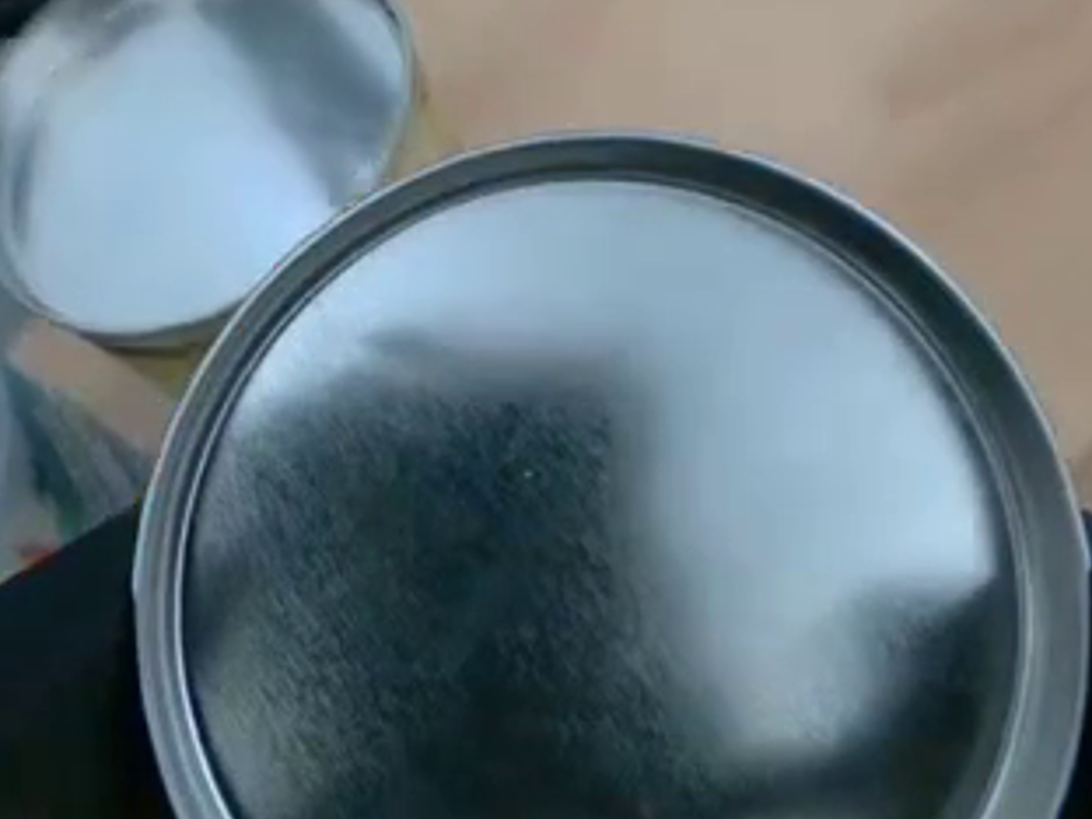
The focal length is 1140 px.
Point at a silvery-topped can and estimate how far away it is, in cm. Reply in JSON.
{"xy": [610, 547], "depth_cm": 8.0}
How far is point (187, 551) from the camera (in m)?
0.080
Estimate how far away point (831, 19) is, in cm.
25.7
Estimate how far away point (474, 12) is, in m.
0.287
